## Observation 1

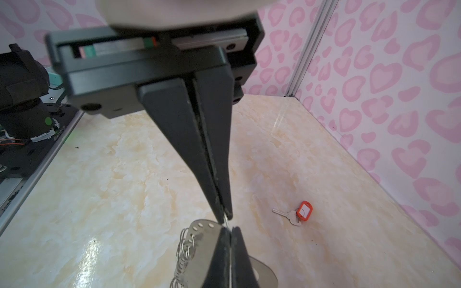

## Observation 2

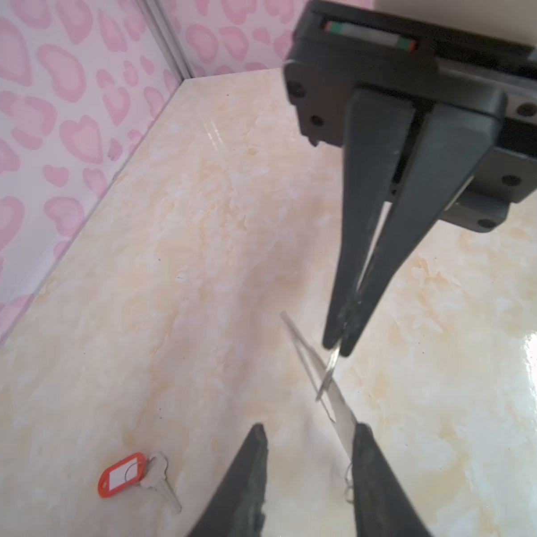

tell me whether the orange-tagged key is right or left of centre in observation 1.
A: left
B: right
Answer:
B
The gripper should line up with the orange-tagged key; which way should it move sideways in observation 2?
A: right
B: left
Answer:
B
